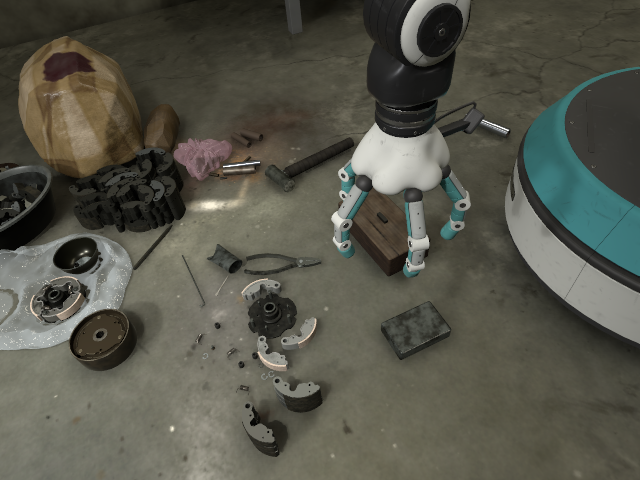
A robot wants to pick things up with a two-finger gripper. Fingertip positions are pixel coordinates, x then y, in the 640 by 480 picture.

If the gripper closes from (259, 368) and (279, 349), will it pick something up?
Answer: Yes

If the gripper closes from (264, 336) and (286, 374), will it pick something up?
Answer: Yes

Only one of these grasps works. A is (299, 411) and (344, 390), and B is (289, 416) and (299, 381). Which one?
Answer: B

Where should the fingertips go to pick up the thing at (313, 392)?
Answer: [[290, 418], [302, 378]]

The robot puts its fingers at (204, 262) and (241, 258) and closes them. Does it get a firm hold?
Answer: No

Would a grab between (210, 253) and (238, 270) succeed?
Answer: Yes

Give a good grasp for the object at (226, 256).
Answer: [[212, 268], [232, 251]]

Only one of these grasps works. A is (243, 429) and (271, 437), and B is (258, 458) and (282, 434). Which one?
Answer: B

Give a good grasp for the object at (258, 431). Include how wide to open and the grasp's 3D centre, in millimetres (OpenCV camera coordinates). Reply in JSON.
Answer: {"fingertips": [[244, 443], [269, 423]], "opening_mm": 48, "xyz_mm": [-99, 306, 702]}

